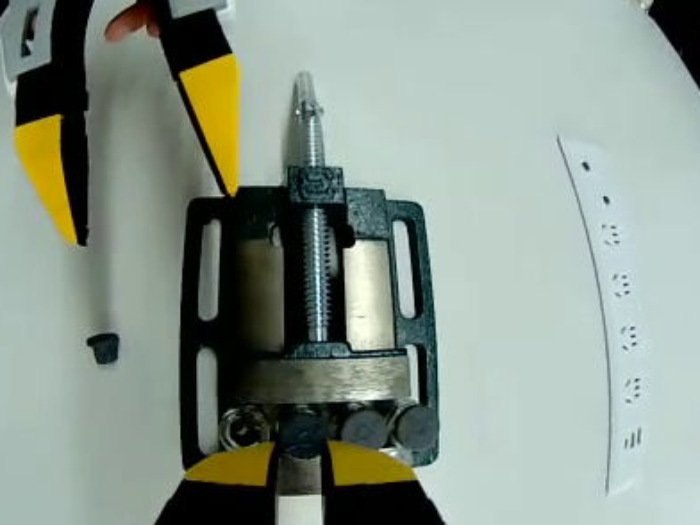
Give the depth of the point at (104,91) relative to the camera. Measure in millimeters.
About 216 millimeters.

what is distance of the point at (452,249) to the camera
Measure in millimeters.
About 229 millimeters.

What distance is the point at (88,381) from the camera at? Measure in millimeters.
About 167 millimeters.

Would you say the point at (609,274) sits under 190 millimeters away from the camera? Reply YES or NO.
NO.

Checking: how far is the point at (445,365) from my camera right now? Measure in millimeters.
About 209 millimeters.

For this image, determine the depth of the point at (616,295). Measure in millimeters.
About 249 millimeters.

